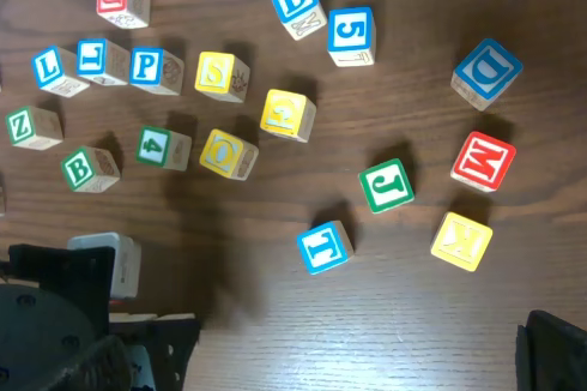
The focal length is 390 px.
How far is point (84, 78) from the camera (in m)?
0.360
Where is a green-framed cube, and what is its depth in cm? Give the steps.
Location: (386, 186)
Edges: (365, 194), (408, 177)
Size in the image = √((408 - 365)² + (194 - 177)²) = 46 px
Physical size ≈ 3.0 cm
Depth = focal length × physical size / size in the image = 390 × 3.0 / 46 = 25.4 cm
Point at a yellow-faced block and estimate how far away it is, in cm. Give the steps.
Location: (461, 241)
Edges: (439, 231), (485, 252)
Size in the image = √((485 - 439)² + (252 - 231)²) = 51 px
Physical size ≈ 3.1 cm
Depth = focal length × physical size / size in the image = 390 × 3.1 / 51 = 23.7 cm
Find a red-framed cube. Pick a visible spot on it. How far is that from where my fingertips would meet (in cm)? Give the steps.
Where the fingertips would meet: pixel (311, 357), depth ≈ 9.5 cm
Red-framed cube: pixel (479, 169), depth ≈ 24.7 cm
Ahead = object depth - fingertip depth = 24.7 - 9.5 = 15.2 cm
Right of the fingertips ≈ 10.7 cm
Down from the fingertips ≈ -6.3 cm
Straight-line distance = √(ahead² + right² + down²) = √(15.2² + 10.7² + (-6.3)²) = 19.6 cm
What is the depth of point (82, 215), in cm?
37.1
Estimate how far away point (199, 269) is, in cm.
33.7
